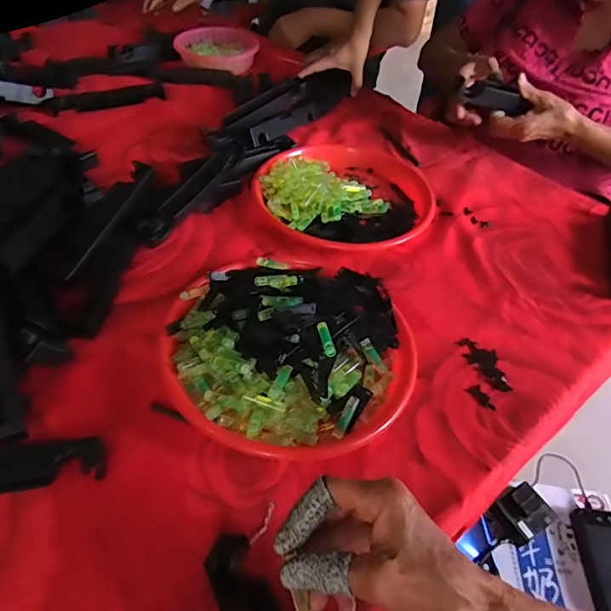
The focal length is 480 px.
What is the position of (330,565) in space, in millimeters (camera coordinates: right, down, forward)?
(14, 150, 276)

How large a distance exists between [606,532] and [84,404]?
80.2 cm

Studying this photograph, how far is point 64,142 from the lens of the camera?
0.760 m

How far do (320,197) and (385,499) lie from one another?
1.529ft

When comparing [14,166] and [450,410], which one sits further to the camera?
[14,166]

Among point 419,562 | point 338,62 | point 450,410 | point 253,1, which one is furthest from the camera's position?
point 253,1

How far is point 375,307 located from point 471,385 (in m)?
0.127

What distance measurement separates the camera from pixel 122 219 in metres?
0.608

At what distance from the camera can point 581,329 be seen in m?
0.562

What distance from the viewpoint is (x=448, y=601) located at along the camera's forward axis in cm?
25.8

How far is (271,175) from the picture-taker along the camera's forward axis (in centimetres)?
69.3

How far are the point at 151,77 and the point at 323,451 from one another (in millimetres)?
880

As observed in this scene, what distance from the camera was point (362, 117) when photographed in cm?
90.0

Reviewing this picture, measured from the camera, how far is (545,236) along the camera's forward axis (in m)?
0.678

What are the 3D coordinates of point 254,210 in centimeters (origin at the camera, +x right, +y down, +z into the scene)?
(-7.1, -13.2, 66.7)

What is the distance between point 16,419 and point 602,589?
0.822 m

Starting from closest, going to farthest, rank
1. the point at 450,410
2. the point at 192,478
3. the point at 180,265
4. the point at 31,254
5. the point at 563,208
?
the point at 192,478
the point at 450,410
the point at 31,254
the point at 180,265
the point at 563,208

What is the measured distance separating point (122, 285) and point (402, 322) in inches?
13.02

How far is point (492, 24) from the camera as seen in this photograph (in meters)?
0.901

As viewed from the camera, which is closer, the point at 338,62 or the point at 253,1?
the point at 338,62

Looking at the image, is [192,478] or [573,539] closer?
[192,478]

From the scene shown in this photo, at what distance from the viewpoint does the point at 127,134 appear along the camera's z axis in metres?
0.821

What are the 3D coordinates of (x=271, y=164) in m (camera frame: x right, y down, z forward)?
(-0.052, -0.213, 0.725)
